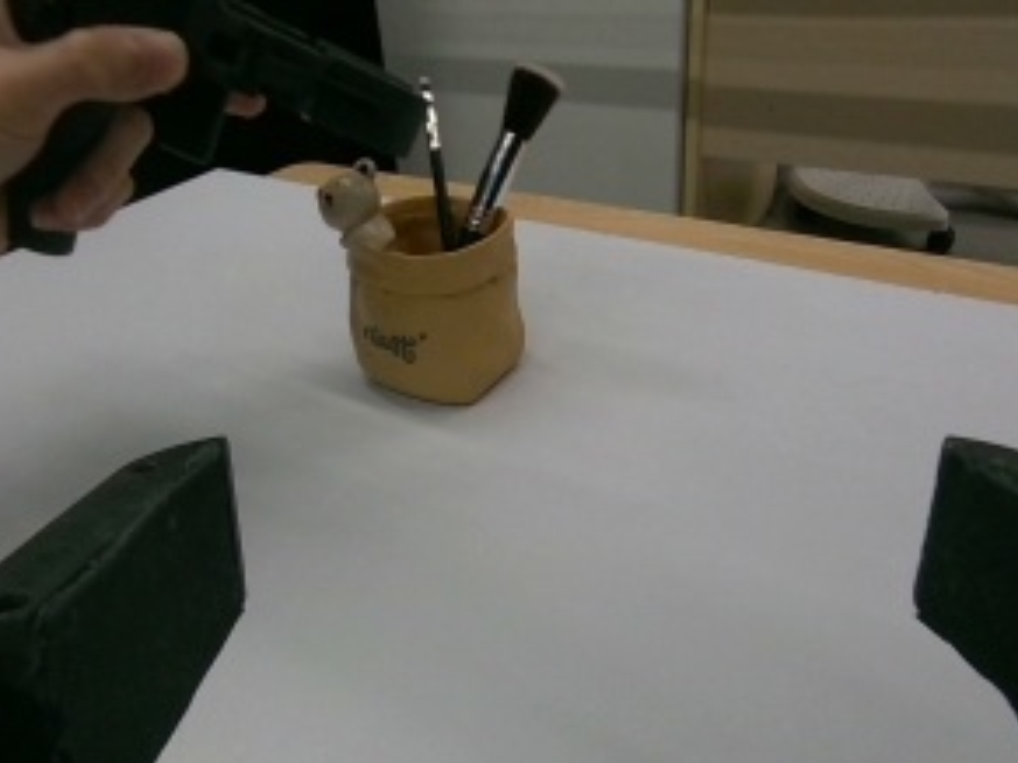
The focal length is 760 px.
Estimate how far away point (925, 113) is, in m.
1.28
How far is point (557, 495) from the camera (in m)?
0.30
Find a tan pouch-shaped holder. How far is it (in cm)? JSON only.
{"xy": [435, 309], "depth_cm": 32.9}
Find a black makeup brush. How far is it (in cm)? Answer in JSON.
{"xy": [533, 96], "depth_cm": 32.2}
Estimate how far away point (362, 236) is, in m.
0.33
